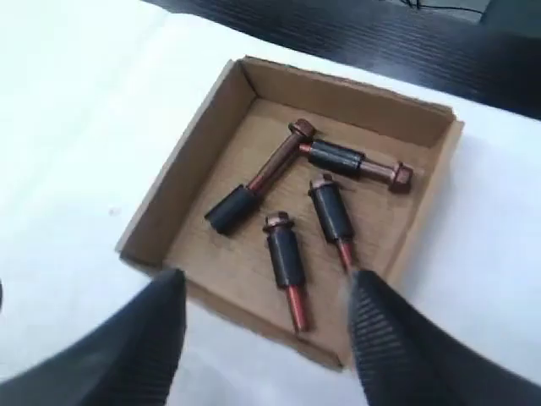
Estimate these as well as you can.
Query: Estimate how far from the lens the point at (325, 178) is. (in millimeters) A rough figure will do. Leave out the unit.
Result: 261
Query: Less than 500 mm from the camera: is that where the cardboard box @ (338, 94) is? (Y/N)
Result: Y.
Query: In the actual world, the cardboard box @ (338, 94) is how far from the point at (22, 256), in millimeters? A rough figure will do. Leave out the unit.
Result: 256
